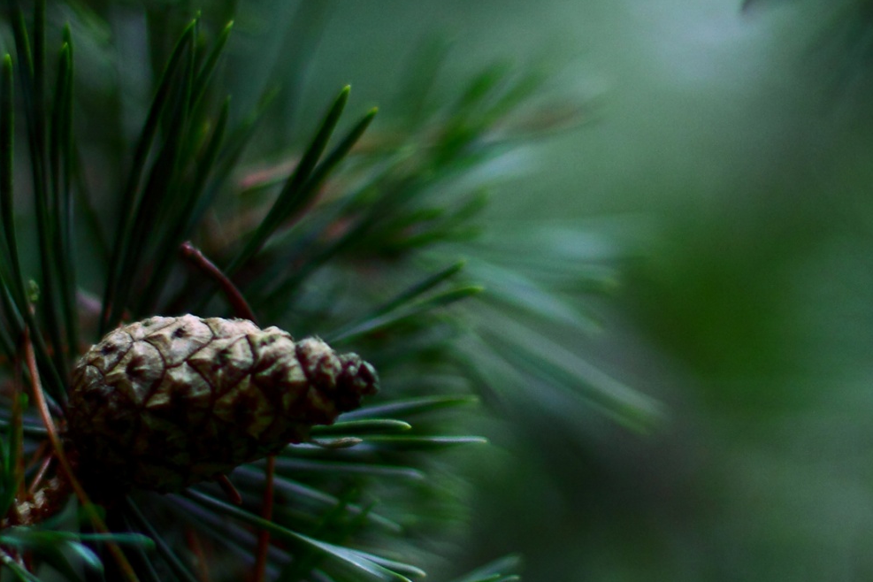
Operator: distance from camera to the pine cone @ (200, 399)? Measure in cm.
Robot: 18.2
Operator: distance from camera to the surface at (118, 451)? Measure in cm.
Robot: 19.0
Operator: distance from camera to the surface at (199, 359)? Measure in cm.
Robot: 18.5
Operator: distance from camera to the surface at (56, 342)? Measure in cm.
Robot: 20.9
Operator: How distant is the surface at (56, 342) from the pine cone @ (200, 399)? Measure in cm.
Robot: 3.8
